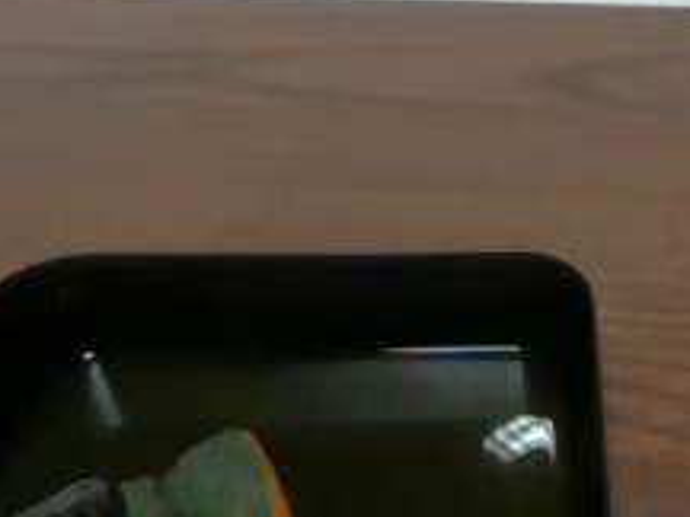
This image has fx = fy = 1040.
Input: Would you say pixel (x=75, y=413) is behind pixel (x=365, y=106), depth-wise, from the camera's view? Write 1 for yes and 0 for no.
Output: 0
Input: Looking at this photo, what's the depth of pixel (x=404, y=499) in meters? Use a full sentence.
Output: As far as I can tell, pixel (x=404, y=499) is 0.308 m from the camera.
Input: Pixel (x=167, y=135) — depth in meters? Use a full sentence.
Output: Measured from the camera, pixel (x=167, y=135) is 0.507 m away.
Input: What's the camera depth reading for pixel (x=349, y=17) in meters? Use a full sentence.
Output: Pixel (x=349, y=17) is at a depth of 0.602 m.
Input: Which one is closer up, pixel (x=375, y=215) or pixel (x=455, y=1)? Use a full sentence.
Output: Of pixel (x=375, y=215) and pixel (x=455, y=1), the one in front from the camera's view is pixel (x=375, y=215).
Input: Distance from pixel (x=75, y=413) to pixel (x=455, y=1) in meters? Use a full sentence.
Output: Pixel (x=75, y=413) lies at a distance from pixel (x=455, y=1) of about 0.354 m.
